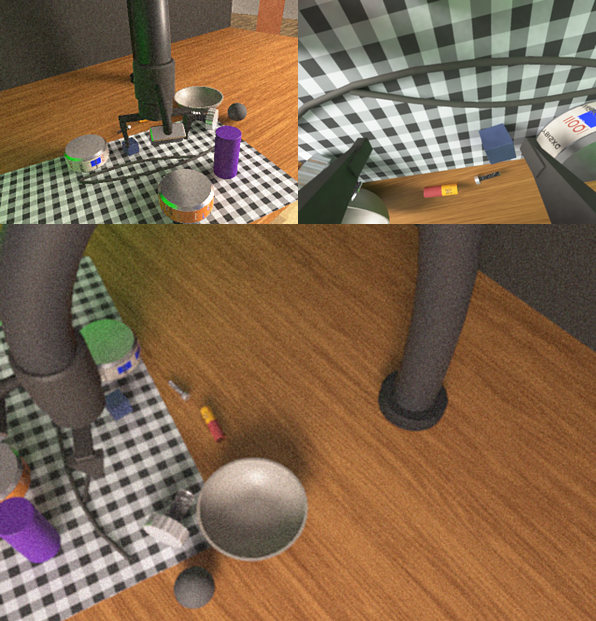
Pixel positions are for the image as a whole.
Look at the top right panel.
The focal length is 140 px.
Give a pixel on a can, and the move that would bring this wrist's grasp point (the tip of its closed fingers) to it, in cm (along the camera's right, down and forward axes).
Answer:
(573, 140), offset (10.1, 0.0, 1.2)

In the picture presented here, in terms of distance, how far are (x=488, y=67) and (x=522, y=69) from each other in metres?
0.026

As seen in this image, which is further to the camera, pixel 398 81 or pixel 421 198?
pixel 421 198

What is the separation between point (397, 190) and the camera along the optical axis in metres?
0.214

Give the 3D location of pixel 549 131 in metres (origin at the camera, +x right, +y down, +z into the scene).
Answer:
(0.096, 0.019, 0.128)

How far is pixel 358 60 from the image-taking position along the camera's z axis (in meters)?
0.093

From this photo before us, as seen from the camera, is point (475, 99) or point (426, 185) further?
point (426, 185)

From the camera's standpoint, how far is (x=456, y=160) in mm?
170

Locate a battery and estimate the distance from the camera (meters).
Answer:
[440,190], 0.197 meters

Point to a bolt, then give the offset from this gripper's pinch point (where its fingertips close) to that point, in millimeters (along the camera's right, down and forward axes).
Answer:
(486,177), offset (54, 66, 89)

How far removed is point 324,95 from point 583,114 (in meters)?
0.206

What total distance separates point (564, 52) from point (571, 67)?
15 mm

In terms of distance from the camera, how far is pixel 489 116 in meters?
0.128

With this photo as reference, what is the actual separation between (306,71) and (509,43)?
14.1 cm

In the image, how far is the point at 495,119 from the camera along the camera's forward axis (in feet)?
0.428

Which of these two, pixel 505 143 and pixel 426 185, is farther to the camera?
pixel 426 185

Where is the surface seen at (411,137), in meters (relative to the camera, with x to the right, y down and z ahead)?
(-0.037, 0.027, 0.142)

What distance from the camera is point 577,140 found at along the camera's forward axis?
0.107 m

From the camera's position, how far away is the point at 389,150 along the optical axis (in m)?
0.152

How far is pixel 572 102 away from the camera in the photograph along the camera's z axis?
0.402 ft

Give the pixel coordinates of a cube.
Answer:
(497, 143)
